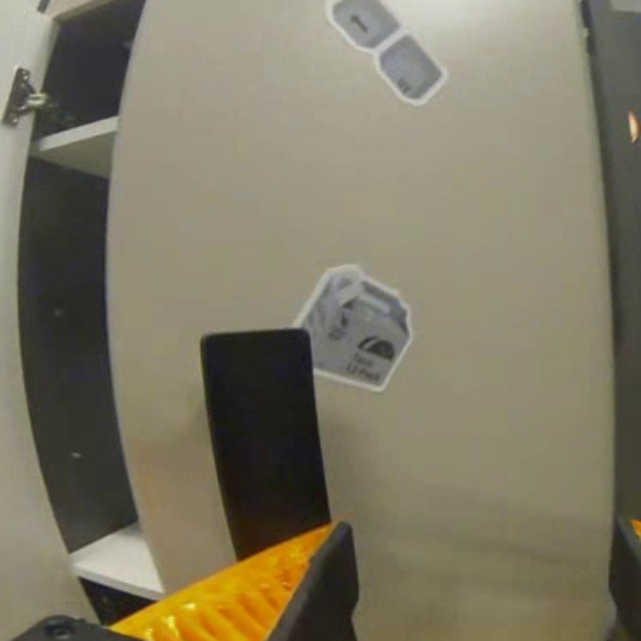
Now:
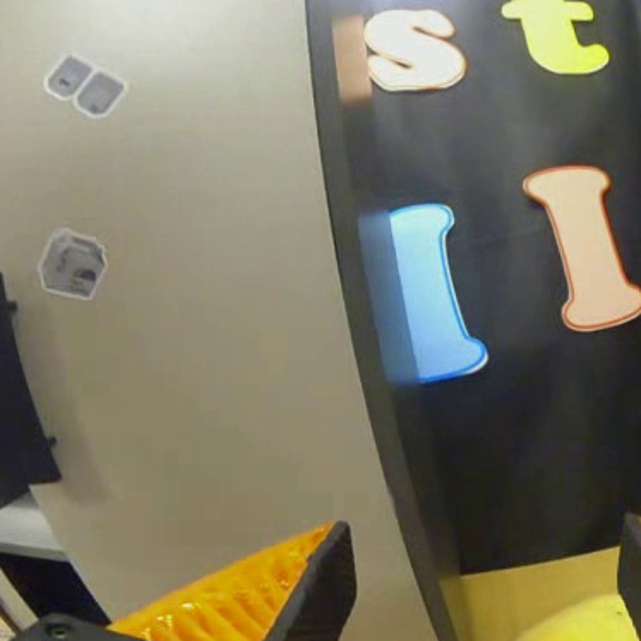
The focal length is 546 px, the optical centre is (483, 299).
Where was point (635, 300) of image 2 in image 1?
out of view
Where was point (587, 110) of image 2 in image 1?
out of view
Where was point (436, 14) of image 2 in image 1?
hidden
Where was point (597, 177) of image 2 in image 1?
out of view
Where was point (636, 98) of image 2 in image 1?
out of view
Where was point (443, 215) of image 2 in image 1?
hidden
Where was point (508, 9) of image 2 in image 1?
out of view
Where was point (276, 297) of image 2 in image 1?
[565, 391]
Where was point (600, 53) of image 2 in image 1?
out of view
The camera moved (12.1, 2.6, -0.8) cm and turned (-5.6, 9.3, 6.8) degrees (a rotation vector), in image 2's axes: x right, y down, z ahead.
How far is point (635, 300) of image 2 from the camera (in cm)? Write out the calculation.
Same point in image 1: out of view, so can't triangulate
Depth: about 88.6 cm
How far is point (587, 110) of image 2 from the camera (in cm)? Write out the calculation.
Same point in image 1: out of view, so can't triangulate
Depth: about 96.0 cm
